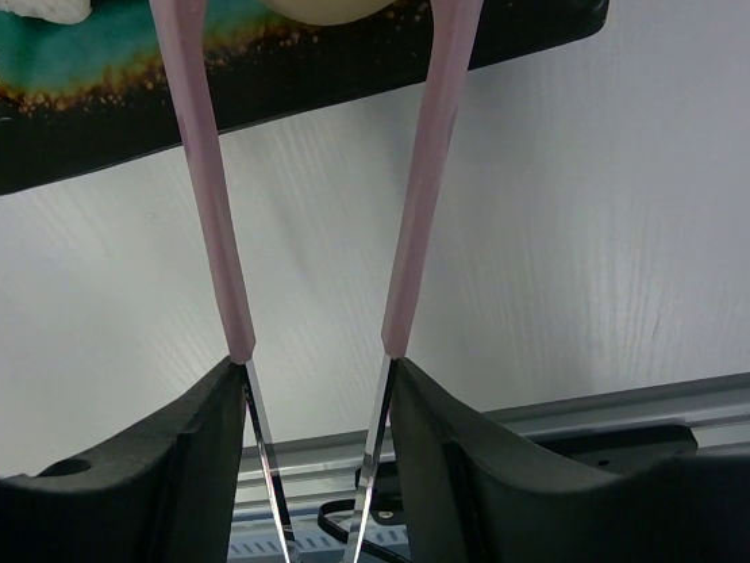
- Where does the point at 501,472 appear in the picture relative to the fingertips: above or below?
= below
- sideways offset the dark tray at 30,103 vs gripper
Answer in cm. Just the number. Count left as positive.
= 9.2
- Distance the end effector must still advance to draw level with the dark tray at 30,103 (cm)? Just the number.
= 7.6
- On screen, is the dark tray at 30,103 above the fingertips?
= yes
